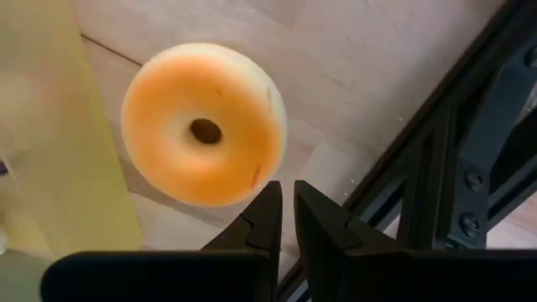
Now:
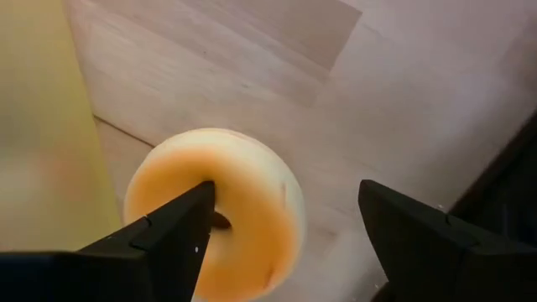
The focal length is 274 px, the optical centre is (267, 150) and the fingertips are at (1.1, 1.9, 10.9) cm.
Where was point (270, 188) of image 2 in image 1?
[256, 92]
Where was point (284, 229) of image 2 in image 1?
[267, 133]
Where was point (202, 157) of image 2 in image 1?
[193, 65]
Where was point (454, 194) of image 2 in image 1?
[411, 109]
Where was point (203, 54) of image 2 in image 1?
out of view
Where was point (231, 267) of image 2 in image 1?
[220, 172]
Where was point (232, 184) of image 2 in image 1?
[222, 92]
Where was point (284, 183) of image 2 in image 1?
[268, 89]
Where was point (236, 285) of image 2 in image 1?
[225, 189]
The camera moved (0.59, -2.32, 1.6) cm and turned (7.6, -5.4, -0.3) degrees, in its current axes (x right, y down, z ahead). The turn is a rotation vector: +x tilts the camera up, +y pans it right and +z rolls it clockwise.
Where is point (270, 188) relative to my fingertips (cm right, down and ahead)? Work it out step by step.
In image 1: (256, 92)
Lens distortion: small
With the camera's turn undone = (256, 92) rotated by (-7.6, 5.4, 0.3) degrees = (282, 129)
Parallax in y = 129 - 188 = -59 px
Pixels from centre = 129 - 150 = -21 px
Depth = (focal length * move down - pixels from centre * move ahead) / parallax = (274 * (-2.32) - (-21) * 1.6) / (-59) = (-635.68 - (-33.6)) / (-59) = -602.08 / (-59) = 10.2 cm
Right of the camera = (x - centre x) * depth / focal length = (270 - 267) * 10.2 / 274 = 0.1 cm
Down from the camera = (y - centre y) * depth / focal length = (188 - 150) * 10.2 / 274 = 1.4 cm
From the fingertips = (right, down, depth) - fingertips = (0.1, 1.4, 10.2) - (1.1, 1.9, 10.9) = (-1.0, -0.5, -0.7) cm
Between the fingers? yes
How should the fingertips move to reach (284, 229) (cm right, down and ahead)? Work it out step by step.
In image 1: (267, 133)
Lens distortion: small
With the camera's turn undone = (267, 133) rotated by (-7.6, 5.4, 0.3) degrees = (293, 169)
Parallax in y = 169 - 229 = -60 px
Pixels from centre = 169 - 150 = 19 px
Depth = (focal length * move down - pixels from centre * move ahead) / parallax = (274 * (-2.32) - 19 * 1.6) / (-60) = (-635.68 - 30.4) / (-60) = -666.08 / (-60) = 11.1 cm
Right of the camera = (x - centre x) * depth / focal length = (284 - 267) * 11.1 / 274 = 0.7 cm
Down from the camera = (y - centre y) * depth / focal length = (229 - 150) * 11.1 / 274 = 3.2 cm
From the fingertips = (right, down, depth) - fingertips = (0.7, 3.2, 11.1) - (1.1, 1.9, 10.9) = (-0.4, 1.3, 0.2) cm
Between the fingers? maybe
